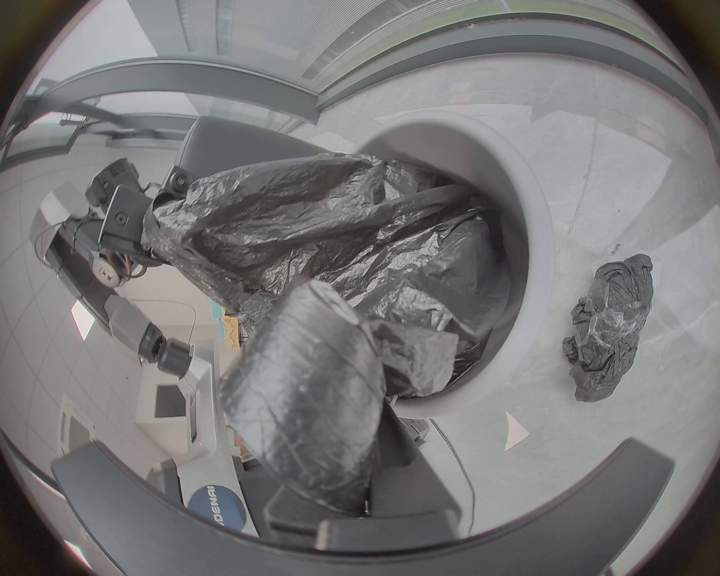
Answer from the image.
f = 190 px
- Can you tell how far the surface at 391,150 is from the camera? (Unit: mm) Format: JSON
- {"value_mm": 148}
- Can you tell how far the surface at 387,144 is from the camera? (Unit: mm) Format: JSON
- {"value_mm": 144}
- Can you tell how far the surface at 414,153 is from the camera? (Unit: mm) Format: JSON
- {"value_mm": 141}
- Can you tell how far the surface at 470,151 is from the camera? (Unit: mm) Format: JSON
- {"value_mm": 91}
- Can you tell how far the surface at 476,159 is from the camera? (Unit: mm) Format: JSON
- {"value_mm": 93}
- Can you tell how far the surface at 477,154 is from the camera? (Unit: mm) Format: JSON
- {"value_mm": 87}
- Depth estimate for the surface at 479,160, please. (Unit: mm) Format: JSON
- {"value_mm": 91}
